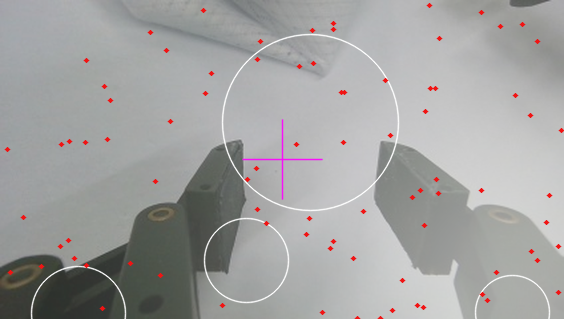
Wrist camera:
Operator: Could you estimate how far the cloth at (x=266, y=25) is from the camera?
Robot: 15.2 centimetres
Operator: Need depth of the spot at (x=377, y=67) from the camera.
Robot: 18.4 centimetres
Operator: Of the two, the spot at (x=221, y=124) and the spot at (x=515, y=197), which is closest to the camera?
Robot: the spot at (x=221, y=124)
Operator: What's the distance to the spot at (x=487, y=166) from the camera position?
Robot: 17.8 centimetres
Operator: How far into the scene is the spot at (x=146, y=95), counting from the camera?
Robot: 12.9 centimetres
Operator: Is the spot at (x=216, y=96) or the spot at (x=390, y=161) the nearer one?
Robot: the spot at (x=390, y=161)
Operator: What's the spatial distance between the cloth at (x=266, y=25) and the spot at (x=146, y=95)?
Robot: 7.1 centimetres
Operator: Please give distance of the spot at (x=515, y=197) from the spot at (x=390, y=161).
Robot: 13.9 centimetres
